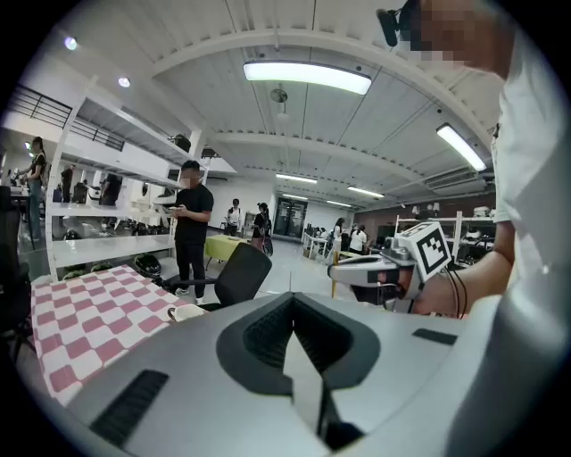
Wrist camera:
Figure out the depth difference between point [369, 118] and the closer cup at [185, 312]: About 1.07 m
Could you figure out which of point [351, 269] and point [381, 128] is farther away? Point [381, 128]
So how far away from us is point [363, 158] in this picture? About 2.35 m
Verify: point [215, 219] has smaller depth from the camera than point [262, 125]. No
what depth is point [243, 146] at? About 2.83 m
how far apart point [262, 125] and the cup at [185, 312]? About 2.77 m
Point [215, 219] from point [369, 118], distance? About 4.66 m
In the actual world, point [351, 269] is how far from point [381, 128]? About 2.45 m
